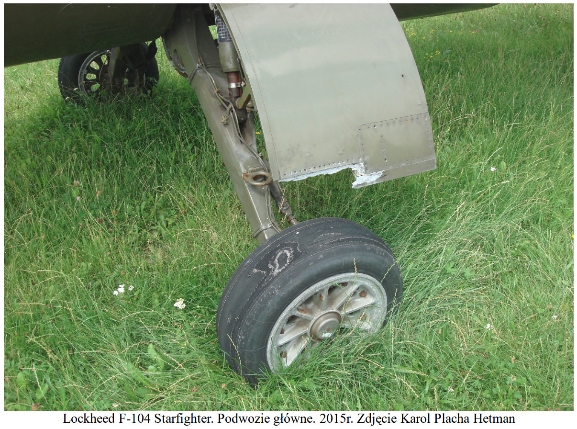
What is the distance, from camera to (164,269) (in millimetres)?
3070

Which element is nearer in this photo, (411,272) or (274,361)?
(274,361)

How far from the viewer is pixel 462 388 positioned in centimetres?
238

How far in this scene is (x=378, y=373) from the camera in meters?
2.39

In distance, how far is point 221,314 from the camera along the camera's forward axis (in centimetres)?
228

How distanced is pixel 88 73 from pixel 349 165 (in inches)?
153

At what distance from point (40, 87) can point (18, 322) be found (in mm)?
4084

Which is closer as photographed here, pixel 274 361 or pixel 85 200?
pixel 274 361

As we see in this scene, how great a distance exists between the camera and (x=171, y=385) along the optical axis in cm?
232

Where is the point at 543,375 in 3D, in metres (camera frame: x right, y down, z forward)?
(1.40, 0.88, 2.37)

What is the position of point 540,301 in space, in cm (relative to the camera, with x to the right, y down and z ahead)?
(162, 56, 277)

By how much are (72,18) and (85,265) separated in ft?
5.17

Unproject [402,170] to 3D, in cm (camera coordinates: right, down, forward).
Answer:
(61, -24, 231)

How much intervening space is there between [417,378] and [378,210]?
1453 mm

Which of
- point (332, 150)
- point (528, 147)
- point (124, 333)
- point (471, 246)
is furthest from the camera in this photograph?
point (528, 147)

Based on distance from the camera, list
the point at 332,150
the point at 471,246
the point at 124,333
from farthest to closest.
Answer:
the point at 471,246 > the point at 124,333 > the point at 332,150

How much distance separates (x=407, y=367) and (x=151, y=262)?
6.25 ft

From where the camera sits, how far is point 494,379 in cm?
238

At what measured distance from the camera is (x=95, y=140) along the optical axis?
4.12 metres

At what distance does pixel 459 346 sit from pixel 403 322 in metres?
0.34

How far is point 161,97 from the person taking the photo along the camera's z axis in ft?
15.8

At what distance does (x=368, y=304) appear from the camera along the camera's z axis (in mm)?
2482

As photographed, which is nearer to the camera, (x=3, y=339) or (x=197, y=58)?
(x=3, y=339)
